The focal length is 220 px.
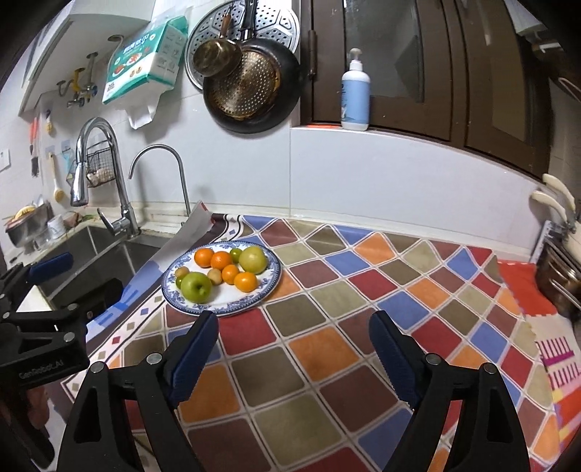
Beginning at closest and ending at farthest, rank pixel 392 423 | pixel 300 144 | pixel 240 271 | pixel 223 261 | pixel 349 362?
pixel 392 423, pixel 349 362, pixel 223 261, pixel 240 271, pixel 300 144

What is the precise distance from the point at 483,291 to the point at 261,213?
544 millimetres

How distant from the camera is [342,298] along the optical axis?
35.0 centimetres

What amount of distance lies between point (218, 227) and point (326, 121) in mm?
376

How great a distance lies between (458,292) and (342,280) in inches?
9.44

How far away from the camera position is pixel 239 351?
0.859ft

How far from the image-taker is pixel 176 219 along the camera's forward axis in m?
0.602

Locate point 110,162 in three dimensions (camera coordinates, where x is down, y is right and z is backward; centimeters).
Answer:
(-31.2, -65.4, -55.4)

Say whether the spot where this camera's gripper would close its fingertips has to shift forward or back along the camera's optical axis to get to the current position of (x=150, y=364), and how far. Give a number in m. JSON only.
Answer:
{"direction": "back", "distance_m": 0.066}

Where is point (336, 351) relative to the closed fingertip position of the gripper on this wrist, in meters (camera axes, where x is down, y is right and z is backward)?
(0.094, 0.053, -0.134)

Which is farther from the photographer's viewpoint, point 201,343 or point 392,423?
point 392,423

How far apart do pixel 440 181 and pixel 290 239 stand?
1.202 ft

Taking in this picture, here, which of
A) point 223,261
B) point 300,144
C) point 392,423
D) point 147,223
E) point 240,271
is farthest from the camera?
point 147,223

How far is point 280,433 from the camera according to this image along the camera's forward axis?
170mm

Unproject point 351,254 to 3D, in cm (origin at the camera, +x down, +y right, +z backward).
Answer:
(0.9, 12.2, -46.5)

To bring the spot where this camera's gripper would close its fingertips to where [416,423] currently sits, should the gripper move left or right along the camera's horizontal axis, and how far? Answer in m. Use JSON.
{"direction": "right", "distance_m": 0.033}

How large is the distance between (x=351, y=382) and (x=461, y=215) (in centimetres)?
44.2

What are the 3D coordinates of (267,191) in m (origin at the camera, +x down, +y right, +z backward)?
(-0.137, -0.061, -0.513)

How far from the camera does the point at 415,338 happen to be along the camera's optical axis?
0.886 feet

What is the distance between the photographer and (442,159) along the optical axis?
14.50 inches

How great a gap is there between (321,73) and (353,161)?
23.4cm

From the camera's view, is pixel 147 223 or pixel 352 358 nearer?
pixel 352 358

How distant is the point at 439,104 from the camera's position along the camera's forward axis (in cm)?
35.6

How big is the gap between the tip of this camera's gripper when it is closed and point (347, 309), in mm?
221

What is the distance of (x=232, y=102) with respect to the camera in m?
0.378

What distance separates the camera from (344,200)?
47.7 centimetres
